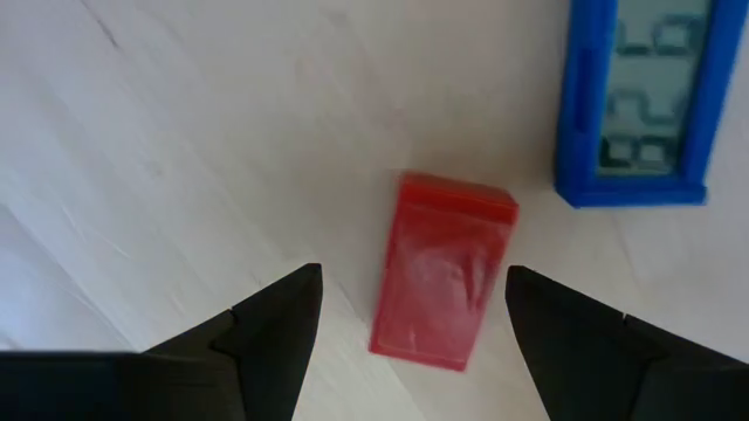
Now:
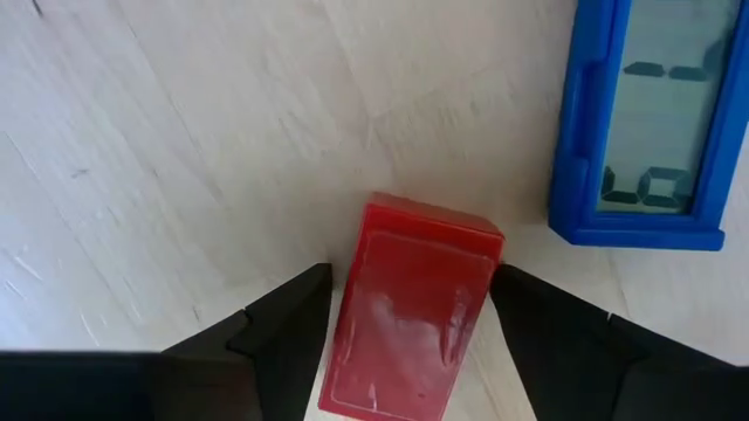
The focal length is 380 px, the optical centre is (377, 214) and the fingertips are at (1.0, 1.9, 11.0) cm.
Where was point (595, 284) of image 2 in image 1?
[600, 239]
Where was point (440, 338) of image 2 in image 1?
[467, 292]
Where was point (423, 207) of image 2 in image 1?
[447, 183]
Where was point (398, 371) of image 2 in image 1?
[433, 320]
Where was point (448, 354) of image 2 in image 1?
[474, 305]
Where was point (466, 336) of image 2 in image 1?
[489, 288]
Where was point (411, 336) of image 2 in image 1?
[442, 291]
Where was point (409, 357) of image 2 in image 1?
[441, 308]
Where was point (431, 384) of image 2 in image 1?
[460, 329]
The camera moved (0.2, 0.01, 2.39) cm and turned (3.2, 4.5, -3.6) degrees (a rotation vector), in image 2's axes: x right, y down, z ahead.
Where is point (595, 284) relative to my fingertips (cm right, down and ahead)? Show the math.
Match in image 1: (600, 239)
Lens distortion: small
Without the rotation = (600, 239) rotated by (-3.2, -4.5, 3.6) degrees = (560, 272)
Parallax in x = 560 − 595 = -35 px
Pixels from centre = 560 − 377 = 183 px
Depth = (focal length × move right − pixels from centre × move ahead) ÷ parallax = (380 × 0.2 − 183 × 2.39) ÷ (-35) = (76 − 437.37) ÷ (-35) = -361.37 ÷ (-35) = 10.3 cm
Right of the camera = (x − centre x) × depth ÷ focal length = (595 − 377) × 10.3 ÷ 380 = 5.9 cm
Down from the camera = (y − centre y) × depth ÷ focal length = (284 − 214) × 10.3 ÷ 380 = 1.9 cm
From the fingertips = (right, down, depth) − fingertips = (5.9, 1.9, 10.3) − (1.0, 1.9, 11.0) = (4.9, 0.0, -0.7) cm
Is that point where the fingertips would close? maybe
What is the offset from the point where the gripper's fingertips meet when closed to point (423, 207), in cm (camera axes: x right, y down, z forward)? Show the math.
Match in image 1: (447, 183)
Lens distortion: small
Without the rotation = (447, 183) rotated by (-3.2, -4.5, 3.6) degrees = (418, 208)
Parallax in x = 418 − 423 = -5 px, too small to triangulate
Depth by eye ≈ 9.1 cm
Right of the camera = (x − centre x) × depth ÷ focal length = (423 − 377) × 9.1 ÷ 380 = 1.1 cm
Down from the camera = (y − centre y) × depth ÷ focal length = (207 − 214) × 9.1 ÷ 380 = -0.2 cm
From the fingertips = (right, down, depth) − fingertips = (1.1, -0.2, 9.1) − (1.0, 1.9, 11.0) = (0.1, -2.1, -1.9) cm
Is that point where the fingertips would close? no
